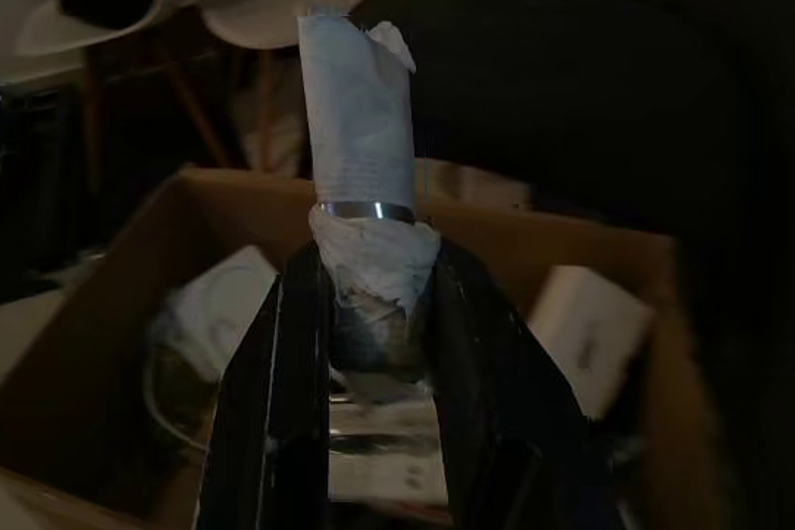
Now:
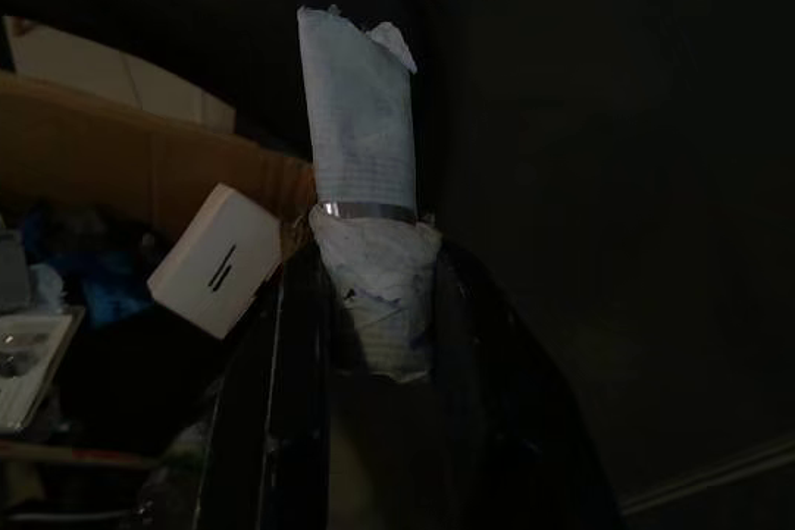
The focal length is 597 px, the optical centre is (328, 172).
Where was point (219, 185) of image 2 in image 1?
[564, 267]
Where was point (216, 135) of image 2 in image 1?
[558, 221]
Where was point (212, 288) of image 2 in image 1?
[581, 366]
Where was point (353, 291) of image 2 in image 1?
moved
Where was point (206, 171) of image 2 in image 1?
[545, 257]
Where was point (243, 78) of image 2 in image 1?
[569, 167]
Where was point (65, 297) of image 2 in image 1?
hidden
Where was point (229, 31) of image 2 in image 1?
[552, 127]
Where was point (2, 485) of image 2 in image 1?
out of view
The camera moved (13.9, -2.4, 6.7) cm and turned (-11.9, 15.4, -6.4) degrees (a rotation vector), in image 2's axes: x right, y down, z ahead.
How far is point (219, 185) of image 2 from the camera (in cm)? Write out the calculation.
Same point in image 1: (564, 267)
Lens distortion: small
With the camera's turn undone = (564, 267) rotated by (11.9, -15.4, 6.4) degrees = (386, 155)
Parallax in x = 386 - 219 = 167 px
Pixels from centre = 386 - 328 = 58 px
Depth = (focal length * move right - pixels from centre * move ahead) / parallax = (597 * 13.9 - 58 * 6.7) / 167 = (8298.3 - 388.6) / 167 = 7909.7 / 167 = 47.4 cm
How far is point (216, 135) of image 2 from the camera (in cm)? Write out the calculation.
Same point in image 1: (558, 221)
Lens distortion: small
With the camera's turn undone = (558, 221) rotated by (11.9, -15.4, 6.4) degrees = (388, 112)
Parallax in x = 388 - 216 = 172 px
Pixels from centre = 388 - 328 = 60 px
Depth = (focal length * move right - pixels from centre * move ahead) / parallax = (597 * 13.9 - 60 * 6.7) / 172 = (8298.3 - 402) / 172 = 7896.3 / 172 = 45.9 cm
